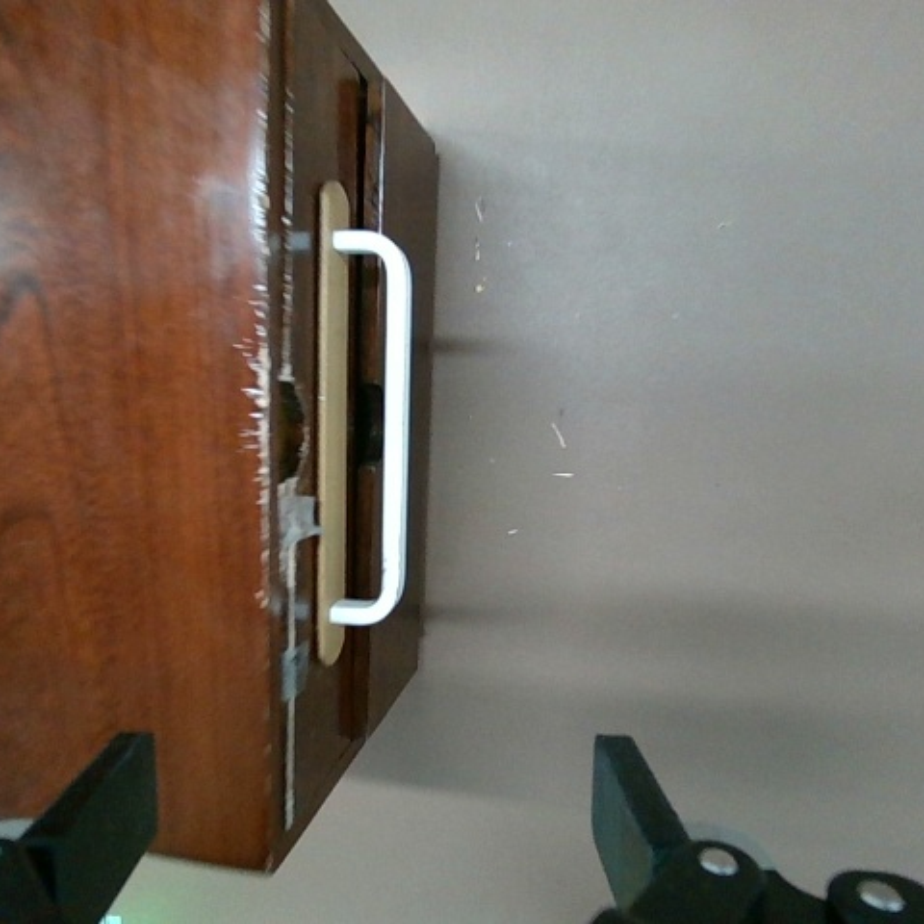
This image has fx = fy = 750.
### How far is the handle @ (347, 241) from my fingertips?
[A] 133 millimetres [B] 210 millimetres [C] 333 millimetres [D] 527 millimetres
[B] 210 millimetres

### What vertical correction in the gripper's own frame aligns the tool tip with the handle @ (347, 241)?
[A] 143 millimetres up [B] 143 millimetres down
[A] 143 millimetres up

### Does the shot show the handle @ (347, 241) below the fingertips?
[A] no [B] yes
[A] no

